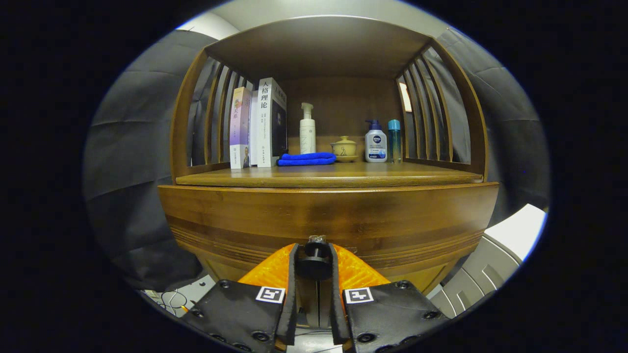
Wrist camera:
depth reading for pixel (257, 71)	38.4 centimetres
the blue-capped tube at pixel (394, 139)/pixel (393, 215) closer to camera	pixel (393, 215)
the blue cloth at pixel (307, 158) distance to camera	37.5 centimetres
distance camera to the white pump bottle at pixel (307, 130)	41.8 centimetres
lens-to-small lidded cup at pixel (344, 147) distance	42.9 centimetres
